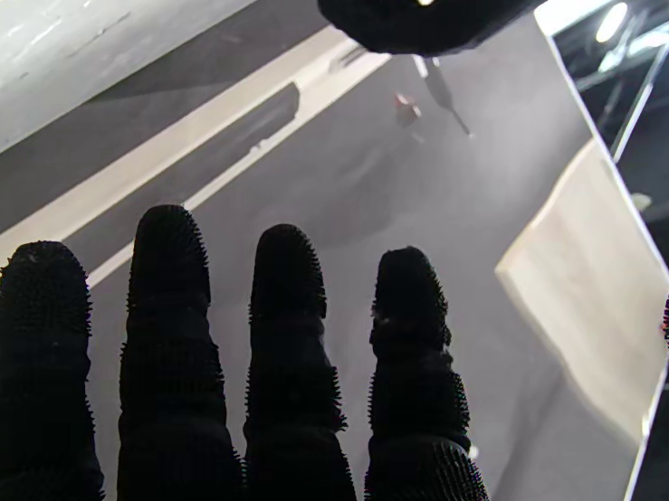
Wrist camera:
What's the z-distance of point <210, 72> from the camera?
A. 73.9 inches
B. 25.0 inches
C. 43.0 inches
B
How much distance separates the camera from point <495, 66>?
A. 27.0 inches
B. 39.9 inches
B
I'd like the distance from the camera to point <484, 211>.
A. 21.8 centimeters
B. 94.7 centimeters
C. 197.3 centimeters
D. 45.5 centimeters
B
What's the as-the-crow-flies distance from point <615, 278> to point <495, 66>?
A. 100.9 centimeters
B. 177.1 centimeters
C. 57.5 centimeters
C
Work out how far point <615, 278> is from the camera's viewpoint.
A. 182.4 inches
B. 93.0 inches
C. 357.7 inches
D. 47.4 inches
D
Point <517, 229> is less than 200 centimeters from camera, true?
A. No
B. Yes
B
